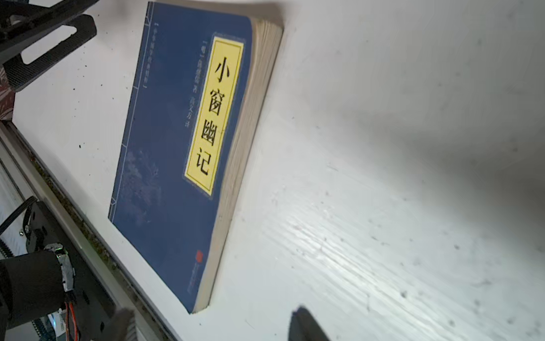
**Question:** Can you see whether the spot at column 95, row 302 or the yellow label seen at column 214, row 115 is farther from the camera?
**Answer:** spot at column 95, row 302

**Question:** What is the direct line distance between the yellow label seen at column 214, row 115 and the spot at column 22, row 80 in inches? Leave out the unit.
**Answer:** 6.1

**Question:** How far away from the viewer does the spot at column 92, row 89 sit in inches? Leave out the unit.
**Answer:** 12.3

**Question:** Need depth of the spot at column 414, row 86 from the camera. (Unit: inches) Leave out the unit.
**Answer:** 6.5

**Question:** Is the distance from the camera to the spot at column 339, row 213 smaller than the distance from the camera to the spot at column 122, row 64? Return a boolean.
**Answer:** true

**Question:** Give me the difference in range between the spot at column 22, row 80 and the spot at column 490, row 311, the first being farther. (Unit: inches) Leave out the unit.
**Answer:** 2.4

